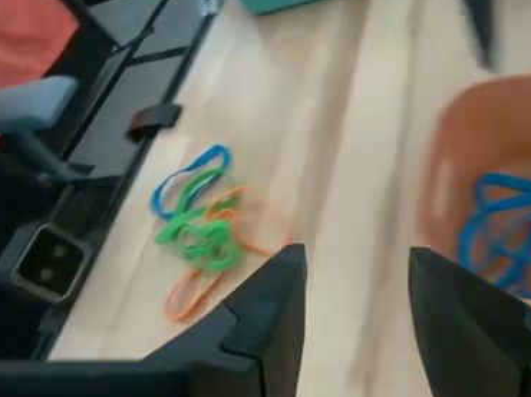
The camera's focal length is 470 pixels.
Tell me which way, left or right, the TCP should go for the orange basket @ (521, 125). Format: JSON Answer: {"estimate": "right"}
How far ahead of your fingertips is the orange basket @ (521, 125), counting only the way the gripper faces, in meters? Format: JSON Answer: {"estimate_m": 0.130}
